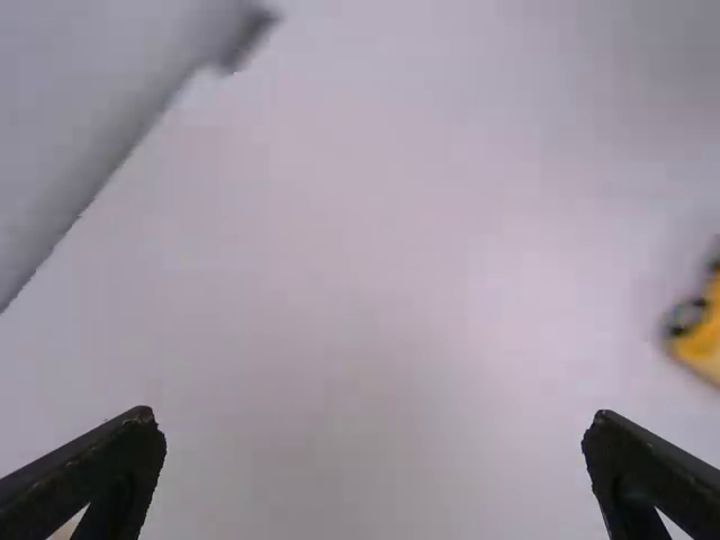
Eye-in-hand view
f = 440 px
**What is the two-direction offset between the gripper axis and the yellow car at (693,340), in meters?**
right: 0.182 meters / down: 0.069 meters

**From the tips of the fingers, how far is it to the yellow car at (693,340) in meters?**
approx. 0.236 meters

